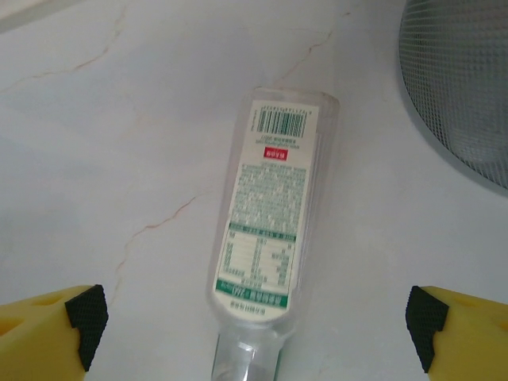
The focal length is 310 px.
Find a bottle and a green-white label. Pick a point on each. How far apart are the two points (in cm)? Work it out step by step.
Bottle: pixel (284, 128), depth: about 16.6 cm
Green-white label: pixel (256, 275), depth: about 16.3 cm
Gap across the image: about 7.9 cm
Depth gap = 16.6 - 16.3 = 0.3 cm
Straight-line distance = sqrt(gap across the image^2 + depth gap^2) = sqrt(7.9^2 + 0.3^2) = 7.9 cm
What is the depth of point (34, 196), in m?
0.284
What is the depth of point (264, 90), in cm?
17.5
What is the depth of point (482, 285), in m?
0.192
